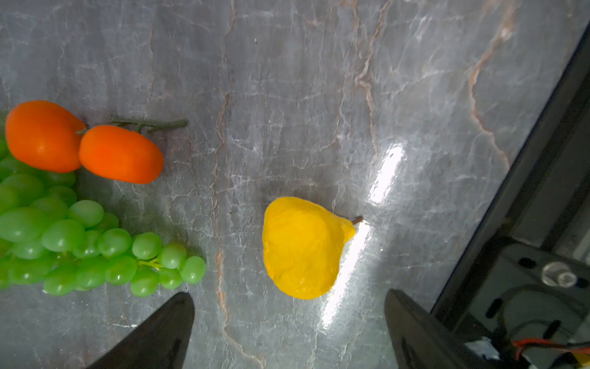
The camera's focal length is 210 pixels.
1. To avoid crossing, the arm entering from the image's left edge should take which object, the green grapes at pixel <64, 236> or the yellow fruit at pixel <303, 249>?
The green grapes
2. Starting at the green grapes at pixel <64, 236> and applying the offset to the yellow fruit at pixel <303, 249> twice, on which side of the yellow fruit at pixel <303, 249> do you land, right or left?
Right
